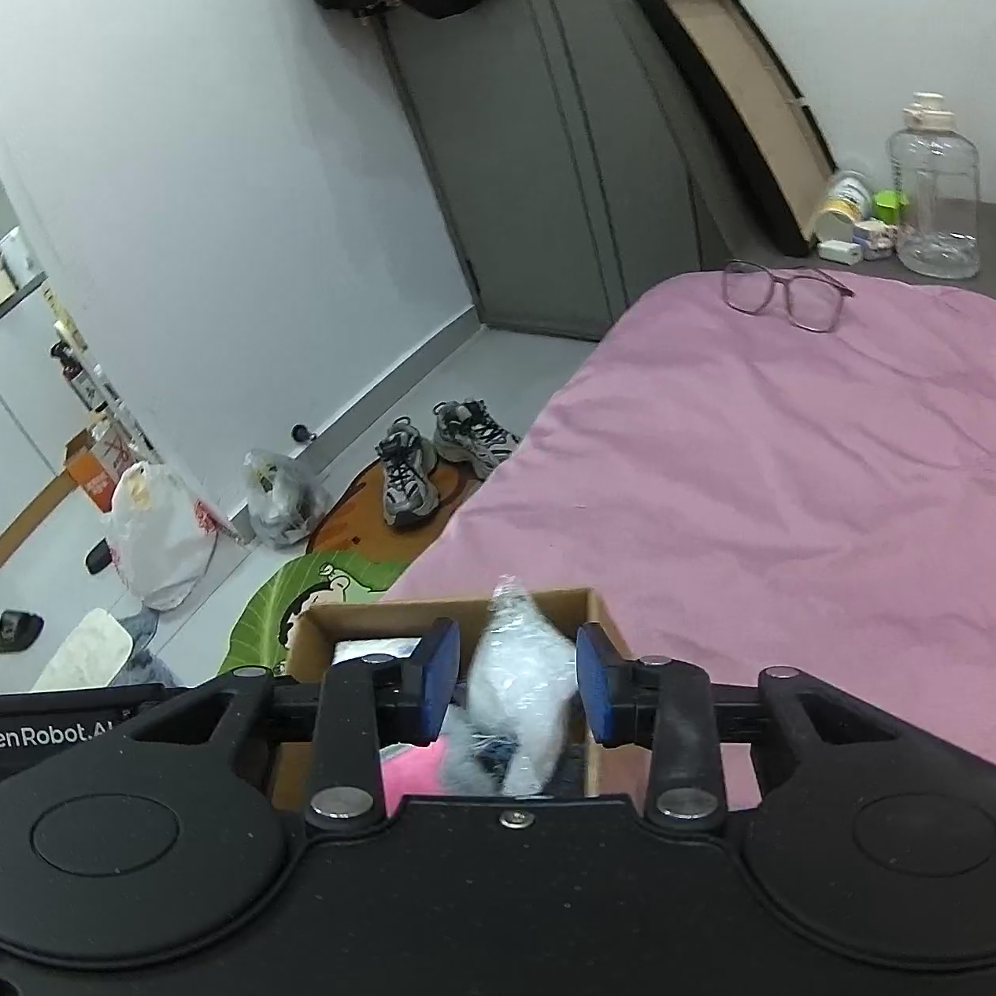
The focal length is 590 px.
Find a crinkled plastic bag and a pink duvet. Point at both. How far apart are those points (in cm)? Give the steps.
Crinkled plastic bag: at (286, 500), depth: about 115.3 cm
Pink duvet: at (894, 503), depth: about 33.0 cm
Offset across the image: about 72.2 cm
Depth offset = 115.3 - 33.0 = 82.3 cm
Straight-line distance = sqrt(offset across the image^2 + depth offset^2) = sqrt(72.2^2 + 82.3^2) = 109.5 cm
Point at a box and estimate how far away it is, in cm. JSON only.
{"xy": [98, 453], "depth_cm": 135.2}
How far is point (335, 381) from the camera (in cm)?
139.1
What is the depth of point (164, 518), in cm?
114.9
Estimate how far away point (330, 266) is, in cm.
128.8
